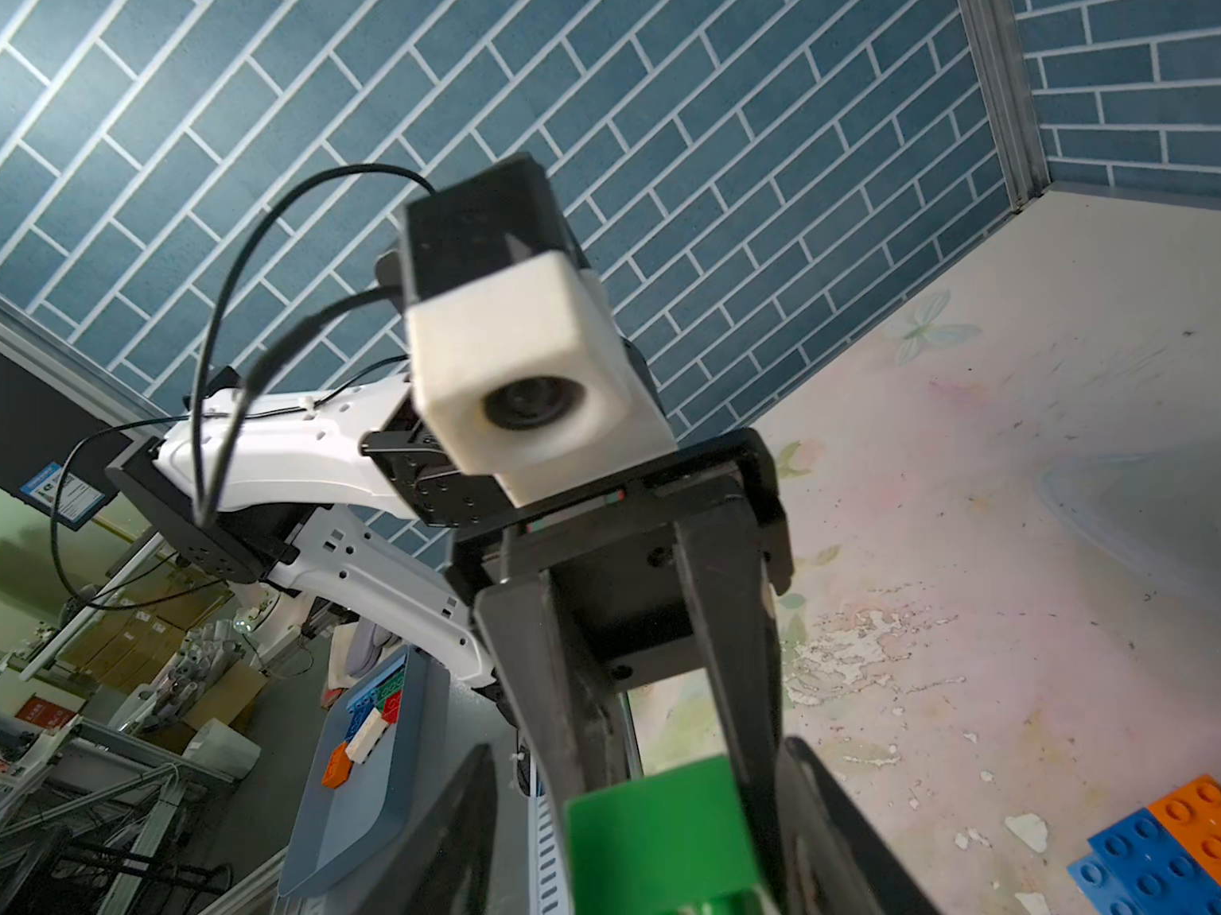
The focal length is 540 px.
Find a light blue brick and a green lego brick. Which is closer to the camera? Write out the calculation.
Light blue brick: at (484, 2), depth ≈ 52.2 cm
Green lego brick: at (659, 840), depth ≈ 8.7 cm
Compare the depths: 8.7 < 52.2
Closer to the camera: green lego brick
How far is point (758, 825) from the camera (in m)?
0.09
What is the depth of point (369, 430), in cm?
29.0
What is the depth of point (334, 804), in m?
0.79
